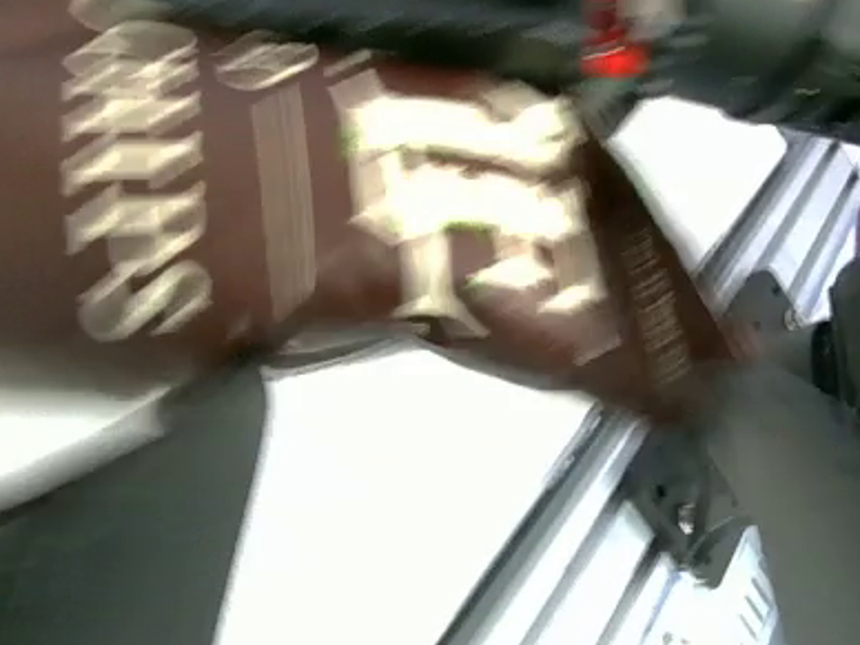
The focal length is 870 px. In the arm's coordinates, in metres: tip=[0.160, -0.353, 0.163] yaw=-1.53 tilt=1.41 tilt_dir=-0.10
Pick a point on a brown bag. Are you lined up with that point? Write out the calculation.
Brown bag: at (63, 189)
Spot straight below the gripper: (502, 388)
Error right in the picture ≈ -0.072 m
Error up in the picture ≈ 0.015 m
Picture right, in the arm's axes = (cos(yaw), sin(yaw)) = (cos(-1.53), sin(-1.53)) = (0.041, -0.999)
Picture up, in the arm's axes = (-sin(yaw), cos(yaw)) = (0.999, 0.041)
Move = error right × picture right + error up × picture up = -0.072 × (0.041, -0.999) + 0.015 × (0.999, 0.041) = (0.012, 0.073) m
Goal = tip + move = (0.160, -0.353) + (0.012, 0.073) = (0.172, -0.280) m
Distance to move = √(0.012² + 0.073²) = 0.074 m
Lined up (within 0.02 m)? 0.074 ≥ 0.02, so no
